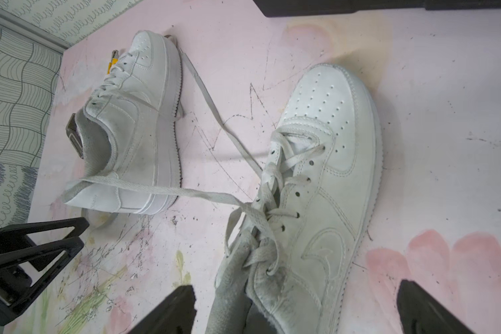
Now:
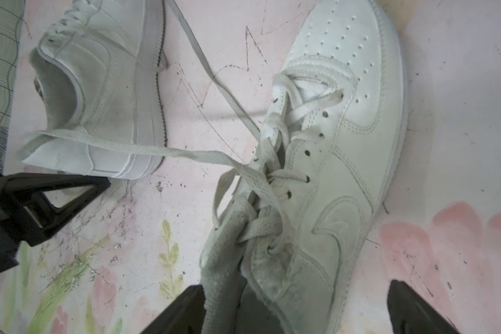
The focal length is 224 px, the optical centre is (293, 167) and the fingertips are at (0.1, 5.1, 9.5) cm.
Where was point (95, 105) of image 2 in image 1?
[125, 153]
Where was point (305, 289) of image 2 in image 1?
[296, 303]
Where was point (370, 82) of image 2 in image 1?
[346, 136]
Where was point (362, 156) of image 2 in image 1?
[342, 194]
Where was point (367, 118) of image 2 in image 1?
[345, 164]
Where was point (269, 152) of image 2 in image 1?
[267, 195]
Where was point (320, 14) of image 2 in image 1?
[307, 83]
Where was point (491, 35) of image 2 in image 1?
[444, 92]
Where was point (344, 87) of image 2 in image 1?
[325, 142]
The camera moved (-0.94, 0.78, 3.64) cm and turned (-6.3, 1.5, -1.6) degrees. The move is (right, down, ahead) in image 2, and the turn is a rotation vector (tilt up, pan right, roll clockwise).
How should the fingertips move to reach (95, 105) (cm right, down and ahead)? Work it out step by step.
Match in image 1: (125, 153)
Lens distortion: small
Without the rotation = (125, 153) rotated by (6.3, -1.5, 1.6) degrees = (114, 122)
Shift in x = 114 - 95 = 19 px
Pixels from centre = 114 - 293 = -179 px
Depth = (focal length * move right - pixels from centre * move ahead) / shift = (224 * (-0.94) - (-179) * 3.64) / 19 = (-210.56 - (-651.56)) / 19 = 441 / 19 = 23.2 cm
Right of the camera ≈ -20.7 cm
Down from the camera ≈ -6.1 cm
Offset = (right, down, depth) - fingertips = (-20.7, -6.1, 23.2) - (0.1, 5.1, 9.5) = (-20.8, -11.2, 13.7) cm
Would the fingertips close on that exact spot? no
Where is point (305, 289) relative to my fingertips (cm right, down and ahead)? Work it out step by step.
Match in image 1: (296, 303)
Lens distortion: small
Without the rotation = (296, 303) rotated by (6.3, -1.5, 1.6) degrees = (287, 271)
Shift in x = 287 - 305 = -18 px
Pixels from centre = 287 - 293 = -6 px
Depth = (focal length * move right - pixels from centre * move ahead) / shift = (224 * (-0.94) - (-6) * 3.64) / (-18) = (-210.56 - (-21.84)) / (-18) = -188.72 / (-18) = 10.5 cm
Right of the camera ≈ 0.6 cm
Down from the camera ≈ 5.3 cm
Offset = (right, down, depth) - fingertips = (0.6, 5.3, 10.5) - (0.1, 5.1, 9.5) = (0.5, 0.2, 1.0) cm
Would the fingertips close on that exact spot? maybe
